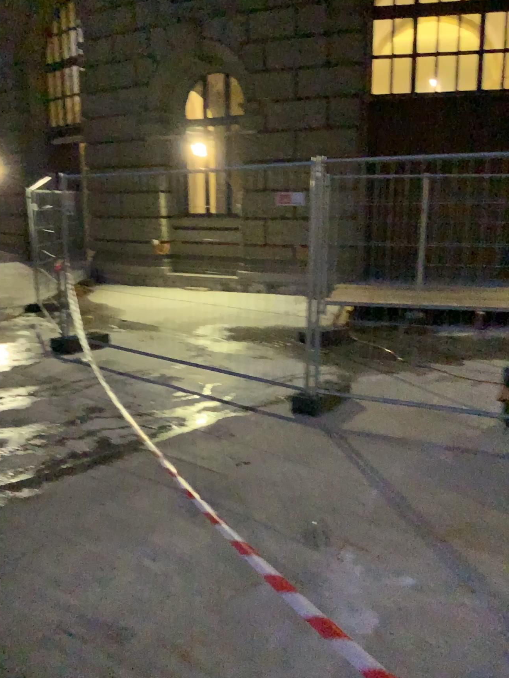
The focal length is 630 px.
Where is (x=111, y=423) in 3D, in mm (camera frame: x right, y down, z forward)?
(-1059, 628, 4644)

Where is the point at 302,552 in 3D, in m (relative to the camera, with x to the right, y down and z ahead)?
(0.22, 0.99, 2.89)

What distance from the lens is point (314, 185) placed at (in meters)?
4.66

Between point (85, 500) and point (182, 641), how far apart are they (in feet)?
4.36

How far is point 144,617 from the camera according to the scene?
2.40 metres

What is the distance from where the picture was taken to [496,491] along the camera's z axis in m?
3.55

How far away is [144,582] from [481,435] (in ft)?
8.94

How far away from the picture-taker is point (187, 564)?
9.15 ft

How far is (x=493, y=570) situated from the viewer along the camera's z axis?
2.76 meters

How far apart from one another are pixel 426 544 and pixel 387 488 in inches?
24.8

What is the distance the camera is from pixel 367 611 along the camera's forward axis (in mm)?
2453

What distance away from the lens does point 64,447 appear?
4.17 m

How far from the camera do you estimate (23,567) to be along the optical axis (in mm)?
2752

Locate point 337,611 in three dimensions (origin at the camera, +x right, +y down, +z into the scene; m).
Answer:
(0.32, 1.06, 2.44)

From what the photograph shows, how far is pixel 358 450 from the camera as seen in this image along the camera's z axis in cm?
418

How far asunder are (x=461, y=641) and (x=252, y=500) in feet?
4.60

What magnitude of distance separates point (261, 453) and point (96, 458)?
106 centimetres
